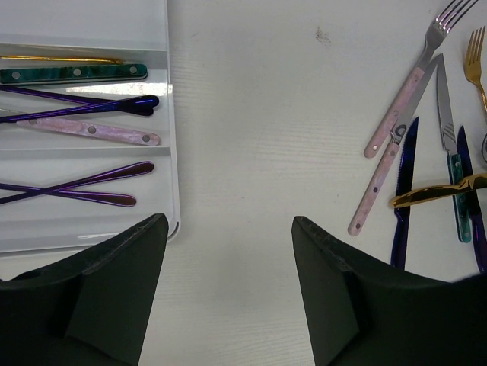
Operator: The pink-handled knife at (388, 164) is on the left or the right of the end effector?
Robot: right
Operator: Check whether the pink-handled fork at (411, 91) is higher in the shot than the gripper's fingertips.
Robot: yes
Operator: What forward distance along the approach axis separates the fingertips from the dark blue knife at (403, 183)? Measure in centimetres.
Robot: 14.4 cm
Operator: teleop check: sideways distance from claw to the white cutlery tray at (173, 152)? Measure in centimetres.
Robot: left: 5.7 cm
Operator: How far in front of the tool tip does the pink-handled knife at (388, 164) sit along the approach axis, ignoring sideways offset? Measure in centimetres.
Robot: 15.5 cm
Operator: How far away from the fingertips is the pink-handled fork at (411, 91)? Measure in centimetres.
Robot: 29.7 cm
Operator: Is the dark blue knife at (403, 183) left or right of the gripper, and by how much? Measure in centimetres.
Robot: right: 19.6 cm
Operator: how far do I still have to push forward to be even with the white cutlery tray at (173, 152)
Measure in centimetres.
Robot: 12.0 cm
